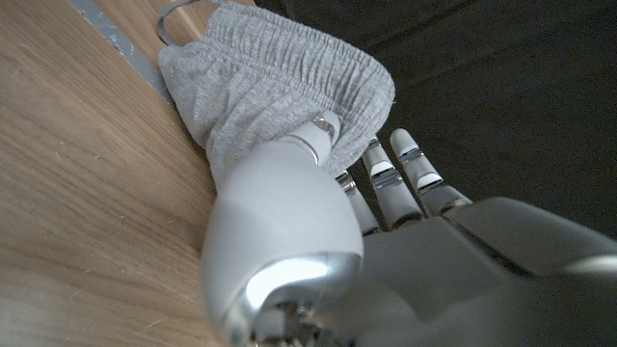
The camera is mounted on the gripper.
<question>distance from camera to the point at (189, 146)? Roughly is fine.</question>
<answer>around 10in</answer>
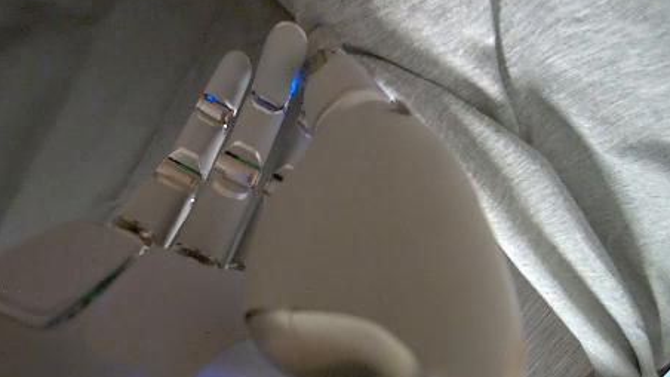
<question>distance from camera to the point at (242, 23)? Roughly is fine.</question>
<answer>around 14in</answer>
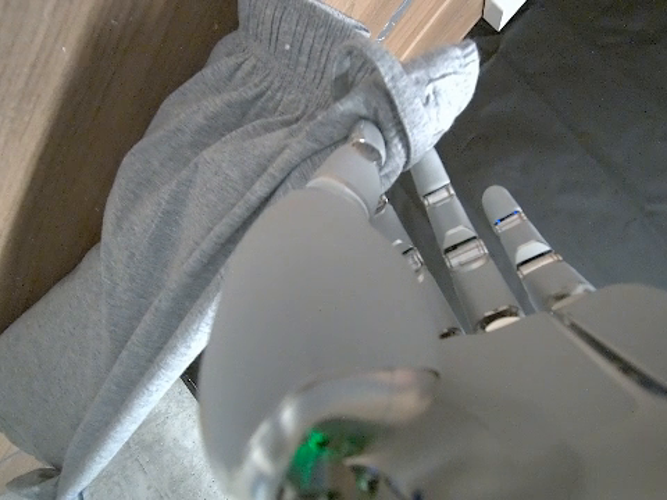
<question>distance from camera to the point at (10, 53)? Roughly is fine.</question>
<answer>around 8in</answer>
